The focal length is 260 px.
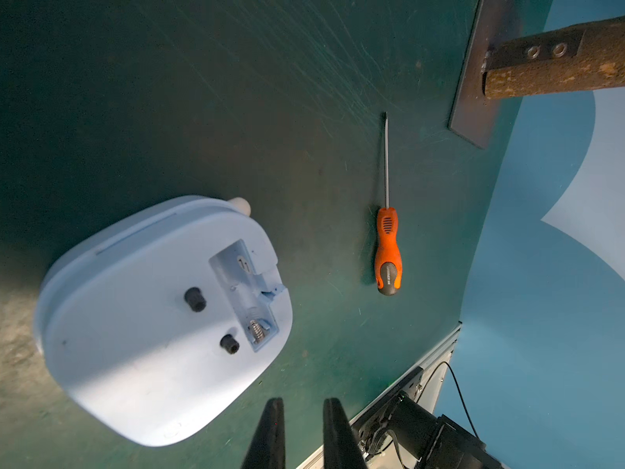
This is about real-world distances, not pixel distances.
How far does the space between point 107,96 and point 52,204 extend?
1.69 inches

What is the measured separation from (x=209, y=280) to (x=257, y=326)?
0.038 meters

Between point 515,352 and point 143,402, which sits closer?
point 143,402

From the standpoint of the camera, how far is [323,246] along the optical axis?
0.207m

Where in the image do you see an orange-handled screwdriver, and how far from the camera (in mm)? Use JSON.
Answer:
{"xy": [387, 251], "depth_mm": 246}

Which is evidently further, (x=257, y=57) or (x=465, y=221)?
(x=465, y=221)

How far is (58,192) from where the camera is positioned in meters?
0.097

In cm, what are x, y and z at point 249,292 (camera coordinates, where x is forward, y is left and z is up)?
(12.5, 3.1, -2.7)

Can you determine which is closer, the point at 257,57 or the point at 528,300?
the point at 257,57

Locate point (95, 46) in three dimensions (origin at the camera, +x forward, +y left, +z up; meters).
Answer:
(0.096, 0.077, 0.062)

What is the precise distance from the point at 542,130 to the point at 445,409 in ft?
2.001

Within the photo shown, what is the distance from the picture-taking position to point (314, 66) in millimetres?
160

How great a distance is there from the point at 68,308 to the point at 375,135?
207 mm

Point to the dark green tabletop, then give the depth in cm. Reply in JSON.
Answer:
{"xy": [182, 102], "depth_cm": 11.8}

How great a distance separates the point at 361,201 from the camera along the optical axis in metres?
0.224

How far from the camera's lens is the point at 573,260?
449mm

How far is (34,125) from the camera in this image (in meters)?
0.090

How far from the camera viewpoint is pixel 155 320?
0.313 ft

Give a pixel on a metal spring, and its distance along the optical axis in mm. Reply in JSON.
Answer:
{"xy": [258, 329], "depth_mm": 133}

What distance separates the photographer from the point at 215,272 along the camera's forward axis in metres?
0.110
